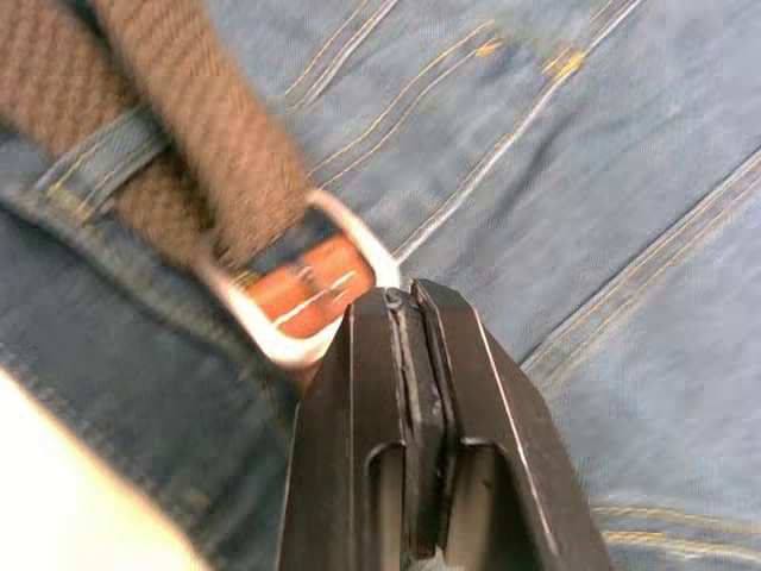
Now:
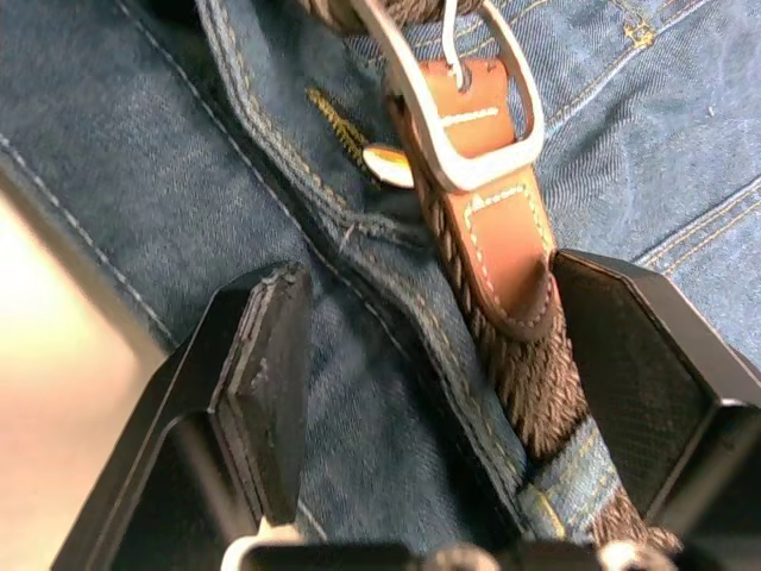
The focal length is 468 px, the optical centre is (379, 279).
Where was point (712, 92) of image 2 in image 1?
[665, 92]
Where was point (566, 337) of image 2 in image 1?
hidden
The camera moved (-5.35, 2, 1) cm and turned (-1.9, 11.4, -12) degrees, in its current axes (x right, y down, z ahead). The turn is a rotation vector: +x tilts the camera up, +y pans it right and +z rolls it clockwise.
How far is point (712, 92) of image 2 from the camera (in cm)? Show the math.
Same point in image 1: (665, 92)
Lens distortion: small
Corrected for the turn = (665, 92) rotated by (1.9, -11.4, 12) degrees = (582, 143)
Disparity in x = 582 - 712 = -130 px
Pixels from centre = 582 - 379 = 203 px
Depth = (focal length * move right - pixels from centre * move ahead) / disparity = (468 * (-5.35) - 203 * 1) / (-130) = (-2503.8 - 203) / (-130) = -2706.8 / (-130) = 20.8 cm
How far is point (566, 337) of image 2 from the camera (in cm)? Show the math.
Same point in image 1: hidden, so can't triangulate
Depth by eye: about 10.2 cm
